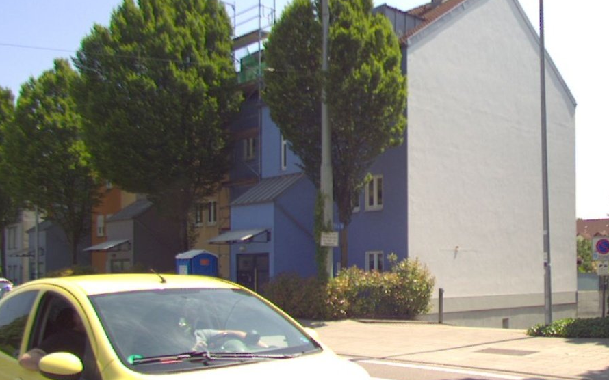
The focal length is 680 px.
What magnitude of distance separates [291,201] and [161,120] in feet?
19.6

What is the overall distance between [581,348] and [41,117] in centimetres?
3166

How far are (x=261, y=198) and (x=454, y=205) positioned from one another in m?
7.23

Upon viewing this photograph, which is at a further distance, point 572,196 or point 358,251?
point 572,196

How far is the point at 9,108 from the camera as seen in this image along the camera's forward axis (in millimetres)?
46873

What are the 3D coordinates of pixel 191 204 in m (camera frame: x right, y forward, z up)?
(-4.68, 30.69, -0.67)

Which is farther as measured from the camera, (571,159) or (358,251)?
(571,159)

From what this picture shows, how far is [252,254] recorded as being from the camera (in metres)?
26.2

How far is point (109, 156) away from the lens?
28192mm

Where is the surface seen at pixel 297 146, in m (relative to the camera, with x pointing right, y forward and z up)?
(-0.17, 22.45, 1.33)

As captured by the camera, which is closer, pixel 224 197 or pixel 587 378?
pixel 587 378

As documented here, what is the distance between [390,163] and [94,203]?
20.6 metres

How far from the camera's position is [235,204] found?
2745cm

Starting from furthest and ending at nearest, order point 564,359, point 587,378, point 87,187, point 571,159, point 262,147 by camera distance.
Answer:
point 87,187 → point 571,159 → point 262,147 → point 564,359 → point 587,378

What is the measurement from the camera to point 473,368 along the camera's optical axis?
11.0 m

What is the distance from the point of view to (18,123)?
38194 millimetres

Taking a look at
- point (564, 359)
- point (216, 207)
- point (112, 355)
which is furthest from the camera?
point (216, 207)

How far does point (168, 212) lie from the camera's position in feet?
98.8

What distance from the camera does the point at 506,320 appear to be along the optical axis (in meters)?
26.6

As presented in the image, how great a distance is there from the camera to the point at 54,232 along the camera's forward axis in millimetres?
43340

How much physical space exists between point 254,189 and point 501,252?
10.3 metres

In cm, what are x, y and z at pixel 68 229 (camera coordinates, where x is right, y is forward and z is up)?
(-1244, 3950, -217)

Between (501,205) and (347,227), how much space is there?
7795 millimetres
